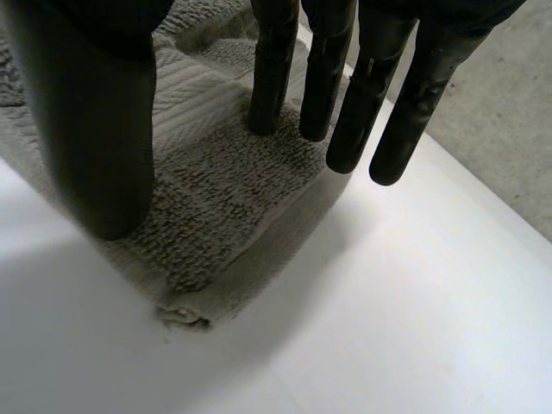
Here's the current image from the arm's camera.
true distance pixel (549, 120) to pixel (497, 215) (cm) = 15.7
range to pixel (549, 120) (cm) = 46.6
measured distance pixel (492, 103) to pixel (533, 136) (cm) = 7.3
